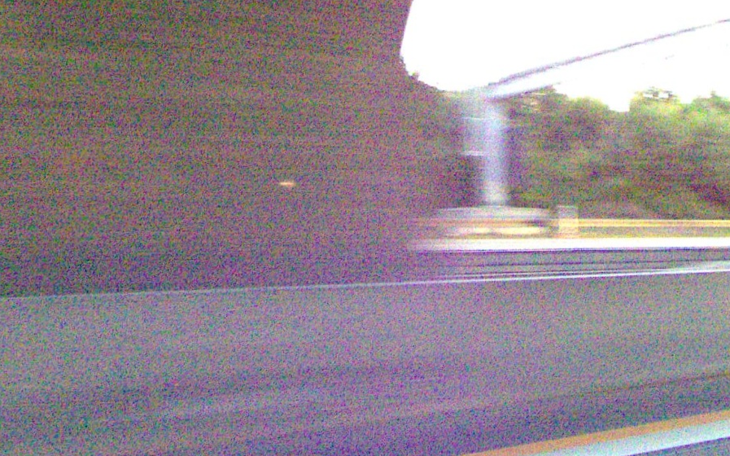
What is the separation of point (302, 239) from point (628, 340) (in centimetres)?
329

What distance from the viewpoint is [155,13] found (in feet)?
24.3

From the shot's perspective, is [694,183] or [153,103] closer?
[153,103]

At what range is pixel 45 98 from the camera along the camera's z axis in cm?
716

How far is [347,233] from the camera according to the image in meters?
8.03

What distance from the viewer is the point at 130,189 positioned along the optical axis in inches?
291

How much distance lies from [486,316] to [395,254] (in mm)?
2693

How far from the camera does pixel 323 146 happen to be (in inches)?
318

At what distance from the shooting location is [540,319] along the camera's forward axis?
5.81 metres

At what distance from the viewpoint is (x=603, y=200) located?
3916 centimetres

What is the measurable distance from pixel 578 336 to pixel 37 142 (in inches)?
185

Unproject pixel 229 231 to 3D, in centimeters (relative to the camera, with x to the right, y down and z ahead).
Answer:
(-122, 3, 768)

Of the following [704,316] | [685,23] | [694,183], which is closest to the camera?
[704,316]

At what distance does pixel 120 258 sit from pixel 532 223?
26.8 metres

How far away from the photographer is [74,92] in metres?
7.26

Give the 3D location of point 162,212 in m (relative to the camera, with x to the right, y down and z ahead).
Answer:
(-1.77, -0.14, 7.49)

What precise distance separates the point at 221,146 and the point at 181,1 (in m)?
1.30

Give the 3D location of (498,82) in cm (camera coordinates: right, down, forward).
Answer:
(590, -617, 3471)

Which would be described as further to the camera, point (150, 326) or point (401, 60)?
point (401, 60)

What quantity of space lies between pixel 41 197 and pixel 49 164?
277mm

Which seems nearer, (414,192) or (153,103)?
(153,103)

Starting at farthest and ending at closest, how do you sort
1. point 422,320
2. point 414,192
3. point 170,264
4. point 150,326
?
point 414,192 > point 170,264 > point 422,320 > point 150,326

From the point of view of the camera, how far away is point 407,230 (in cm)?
834
